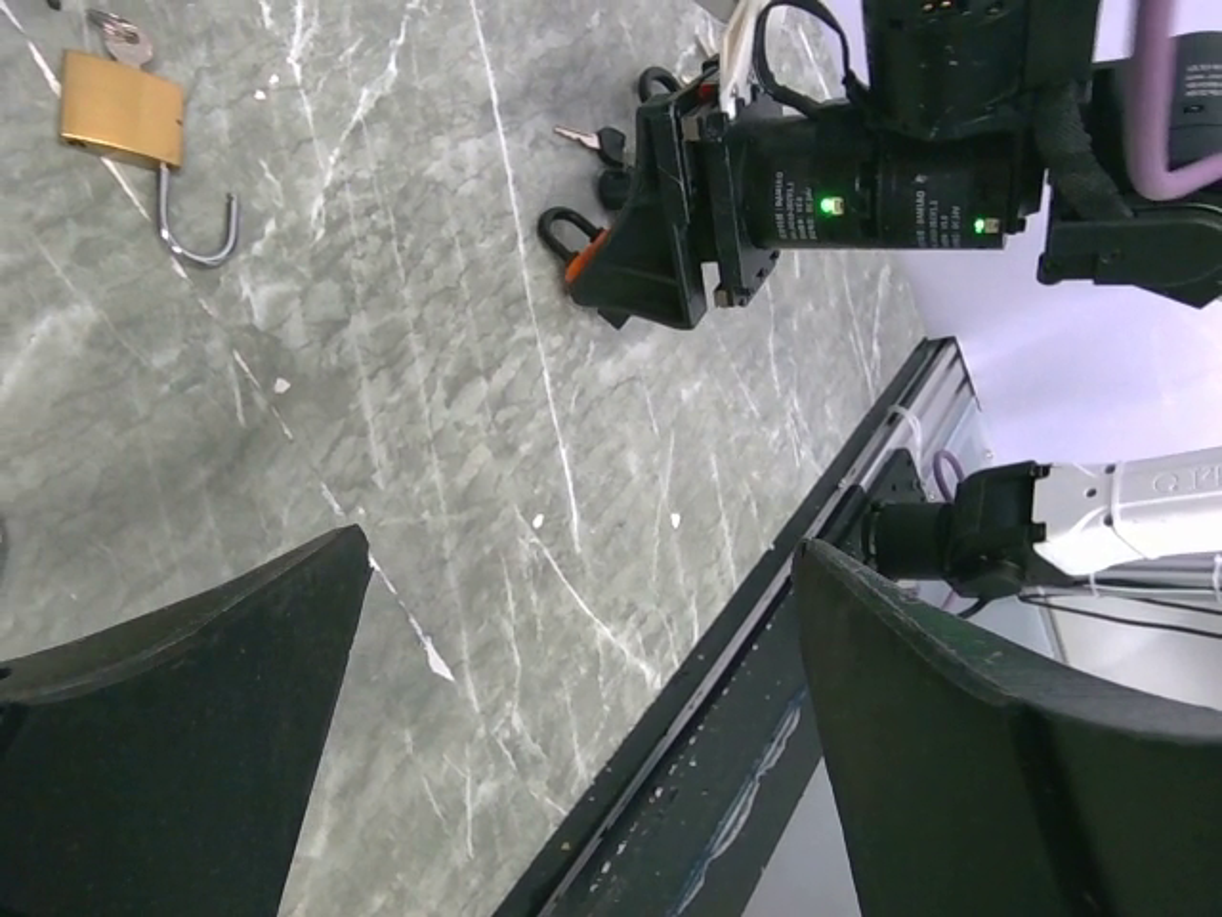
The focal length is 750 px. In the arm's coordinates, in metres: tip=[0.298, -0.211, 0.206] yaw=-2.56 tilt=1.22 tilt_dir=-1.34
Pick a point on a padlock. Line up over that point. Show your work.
Padlock: pixel (121, 113)
Where the gripper would land: (255, 575)
Gap right in the picture ≈ -0.068 m
Gap up in the picture ≈ 0.157 m
Picture right, in the arm's axes = (cos(yaw), sin(yaw)) = (cos(-2.56), sin(-2.56)) = (-0.836, -0.549)
Picture up, in the arm's axes = (-sin(yaw), cos(yaw)) = (0.549, -0.836)
Move = gap right × picture right + gap up × picture up = -0.068 × (-0.836, -0.549) + 0.157 × (0.549, -0.836) = (0.143, -0.094) m
Goal = tip + move = (0.298, -0.211) + (0.143, -0.094) = (0.441, -0.305) m
Distance to move = √(0.143² + (-0.094)²) = 0.171 m
Lined up already (within 0.02 m)? 0.171 ≥ 0.02, so no
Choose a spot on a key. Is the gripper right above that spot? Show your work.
Key: pixel (608, 142)
Where the gripper would land: (255, 575)
Gap right in the picture ≈ 0.168 m
Gap up in the picture ≈ 0.262 m
Picture right, in the arm's axes = (cos(yaw), sin(yaw)) = (cos(-2.56), sin(-2.56)) = (-0.836, -0.549)
Picture up, in the arm's axes = (-sin(yaw), cos(yaw)) = (0.549, -0.836)
Move = gap right × picture right + gap up × picture up = 0.168 × (-0.836, -0.549) + 0.262 × (0.549, -0.836) = (0.003, -0.311) m
Goal = tip + move = (0.298, -0.211) + (0.003, -0.311) = (0.301, -0.522) m
Distance to move = √(0.003² + (-0.311)²) = 0.311 m
Lined up (within 0.02 m)? 0.311 ≥ 0.02, so no
